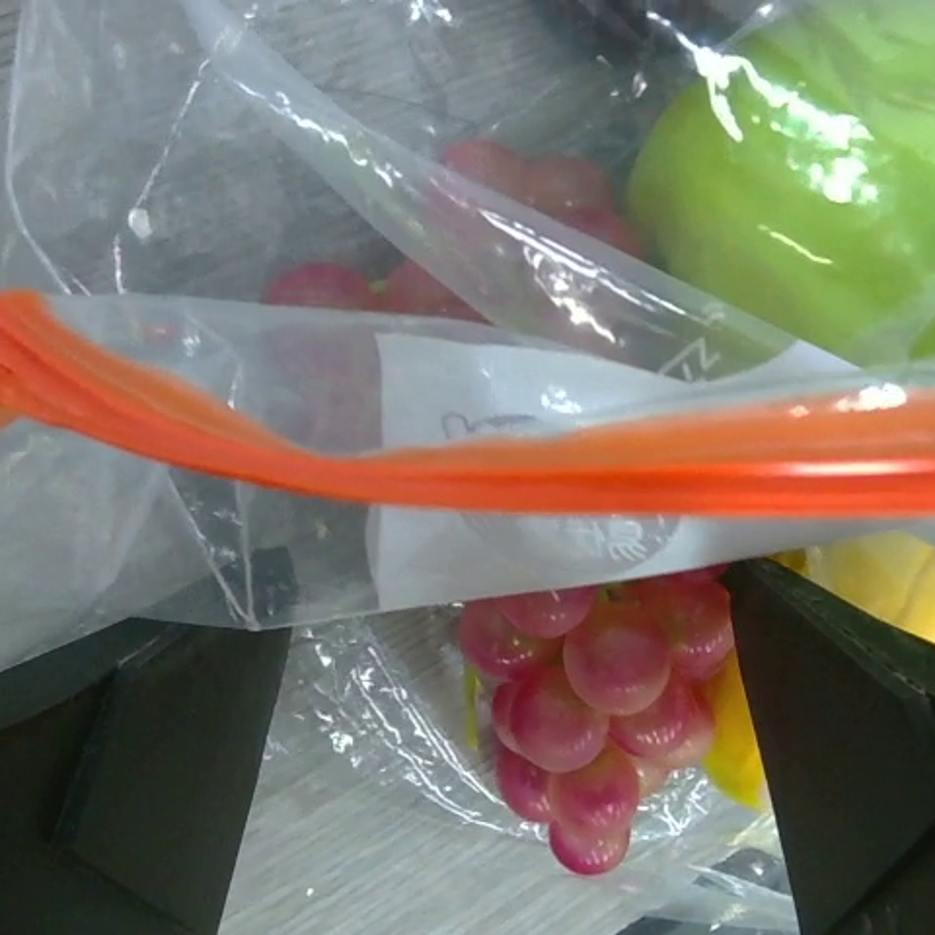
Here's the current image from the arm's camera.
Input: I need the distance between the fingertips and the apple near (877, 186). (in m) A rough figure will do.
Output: 0.09 m
